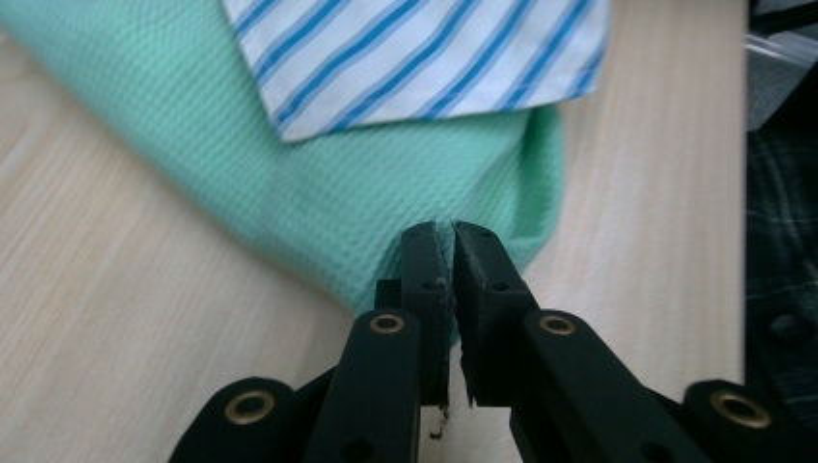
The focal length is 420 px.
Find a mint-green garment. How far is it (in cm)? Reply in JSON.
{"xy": [319, 197], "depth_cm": 9.8}
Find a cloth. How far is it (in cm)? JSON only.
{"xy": [359, 62], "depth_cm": 10.5}
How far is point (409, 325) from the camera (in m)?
0.066
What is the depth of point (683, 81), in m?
0.162
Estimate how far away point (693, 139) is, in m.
0.153
